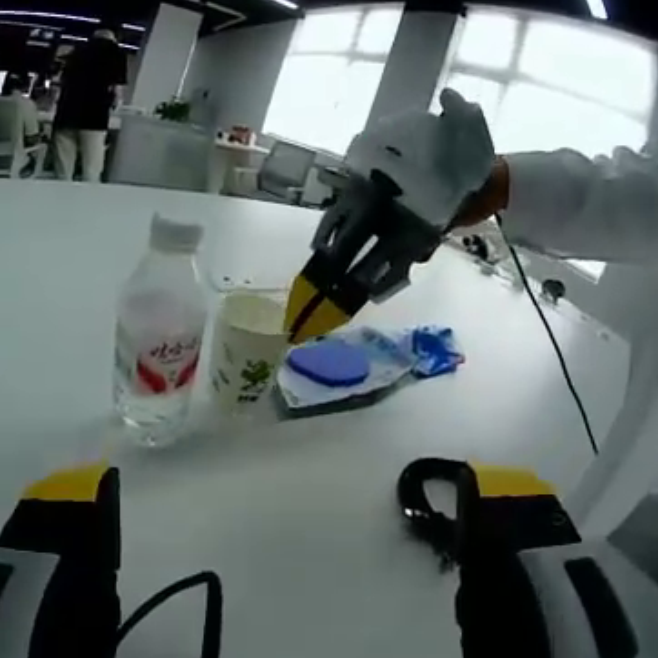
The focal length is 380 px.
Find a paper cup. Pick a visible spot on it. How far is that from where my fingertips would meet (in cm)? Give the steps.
Where the fingertips would meet: at (281, 450), depth ≈ 12.4 cm
Paper cup: at (249, 342), depth ≈ 27.5 cm
Forward = object depth − fingertip depth = 27.5 − 12.4 = 15.1 cm
Right of the fingertips ≈ -2.6 cm
Down from the fingertips ≈ -2.2 cm
Straight-line distance = √(forward² + right² + down²) = √(15.1² + (-2.6)² + (-2.2)²) = 15.5 cm
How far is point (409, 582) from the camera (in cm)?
21.4
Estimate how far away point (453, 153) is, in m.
0.19
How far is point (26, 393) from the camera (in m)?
0.26
